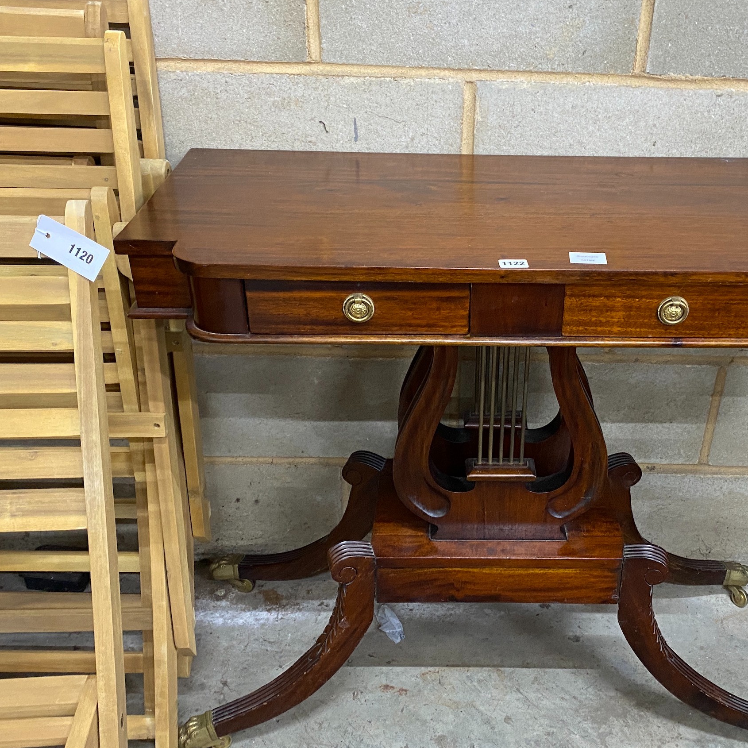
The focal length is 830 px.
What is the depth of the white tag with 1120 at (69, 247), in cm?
101.8
